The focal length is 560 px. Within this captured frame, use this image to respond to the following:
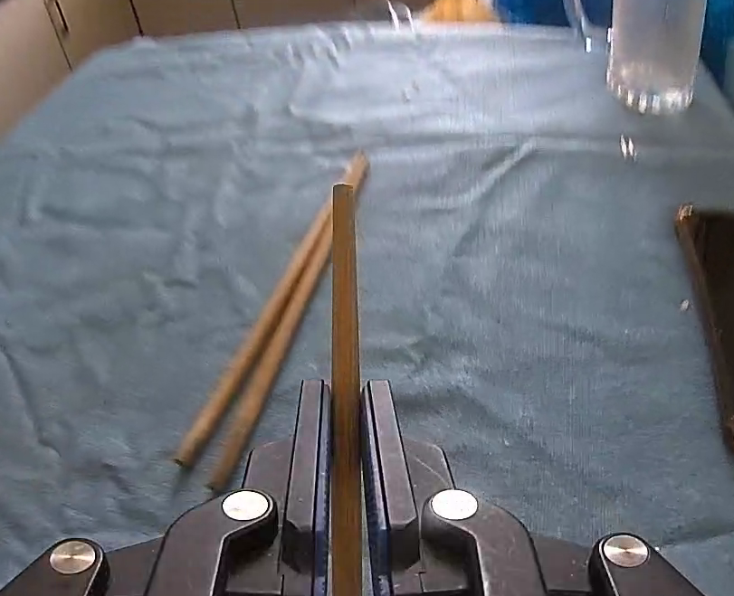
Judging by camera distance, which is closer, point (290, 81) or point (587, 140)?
point (587, 140)

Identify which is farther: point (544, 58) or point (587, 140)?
point (544, 58)

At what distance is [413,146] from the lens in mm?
391

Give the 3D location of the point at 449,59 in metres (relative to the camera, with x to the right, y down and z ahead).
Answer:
(0.078, -0.218, 0.475)

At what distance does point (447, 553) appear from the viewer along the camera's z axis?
0.079 m

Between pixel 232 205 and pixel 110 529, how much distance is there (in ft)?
0.743

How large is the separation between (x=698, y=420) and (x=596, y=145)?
222 millimetres

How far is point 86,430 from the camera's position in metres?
0.261

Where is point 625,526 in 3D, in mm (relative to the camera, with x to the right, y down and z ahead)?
(111, 99, 205)

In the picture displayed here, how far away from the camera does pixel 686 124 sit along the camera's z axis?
1.254 ft

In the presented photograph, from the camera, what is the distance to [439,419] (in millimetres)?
253

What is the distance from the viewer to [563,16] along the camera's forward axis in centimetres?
64.9

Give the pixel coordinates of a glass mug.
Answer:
(654, 23)

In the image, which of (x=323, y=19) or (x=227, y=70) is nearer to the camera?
(x=227, y=70)

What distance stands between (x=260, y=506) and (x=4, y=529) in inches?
9.29

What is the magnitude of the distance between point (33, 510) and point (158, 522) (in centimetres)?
7.2

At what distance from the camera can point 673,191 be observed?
1.093ft

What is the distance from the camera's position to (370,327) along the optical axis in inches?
11.44
